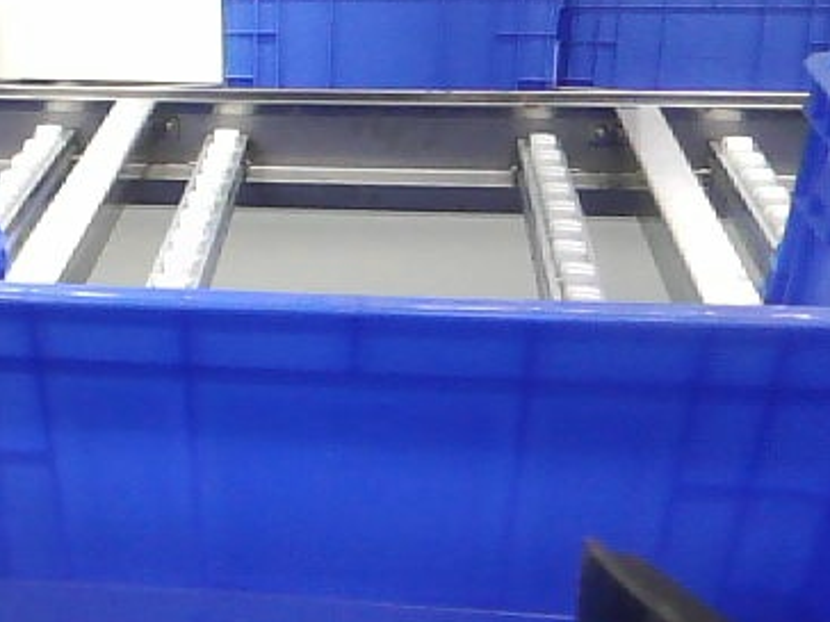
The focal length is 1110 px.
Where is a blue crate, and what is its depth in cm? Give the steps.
Position in the image: (302, 26)
Endpoints: (224, 27), (555, 27)
Apparent span = 555 - 224 = 331 px
Actual span: about 39.0 cm
Depth = focal length * actual span / apparent span = 1110 * 39.0 / 331 = 130.8 cm
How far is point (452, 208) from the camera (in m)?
1.04
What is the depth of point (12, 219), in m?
0.93
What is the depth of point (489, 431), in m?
0.45
